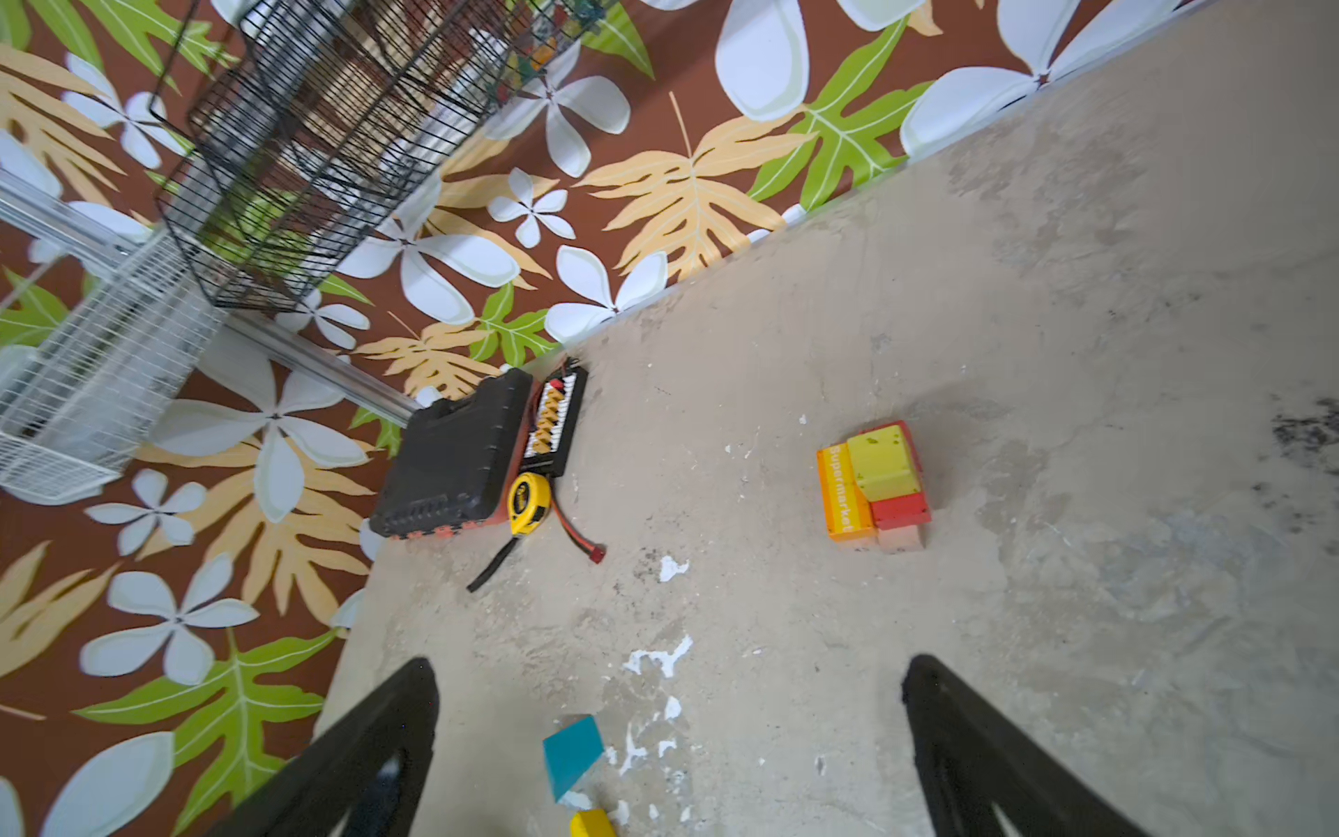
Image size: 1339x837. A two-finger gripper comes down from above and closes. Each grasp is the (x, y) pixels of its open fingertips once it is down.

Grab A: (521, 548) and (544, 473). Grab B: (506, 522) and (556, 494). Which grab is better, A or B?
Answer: A

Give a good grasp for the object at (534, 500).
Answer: [[517, 548], [553, 473]]

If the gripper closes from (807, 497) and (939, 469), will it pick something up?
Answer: Yes

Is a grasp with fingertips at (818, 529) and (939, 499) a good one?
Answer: Yes

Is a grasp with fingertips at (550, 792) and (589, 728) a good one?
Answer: No

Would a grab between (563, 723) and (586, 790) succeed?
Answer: Yes

